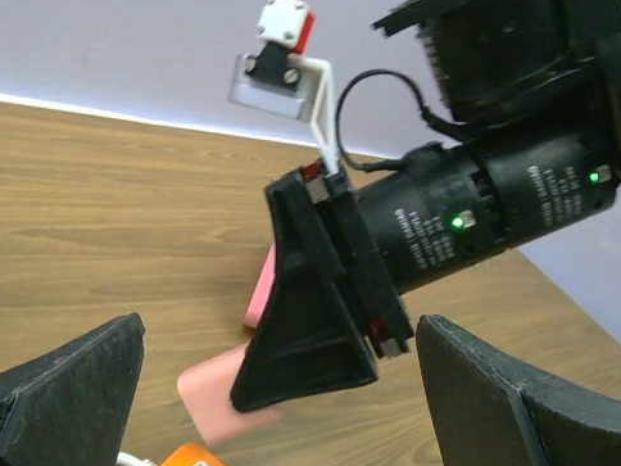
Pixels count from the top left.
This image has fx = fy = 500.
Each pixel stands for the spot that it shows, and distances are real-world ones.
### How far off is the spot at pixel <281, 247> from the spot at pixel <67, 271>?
Roughly 25.8 cm.

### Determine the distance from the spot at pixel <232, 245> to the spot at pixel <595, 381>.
That's roughly 46.7 cm.

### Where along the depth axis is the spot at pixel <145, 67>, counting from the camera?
The camera is 64.2 cm from the spot at pixel <145, 67>.

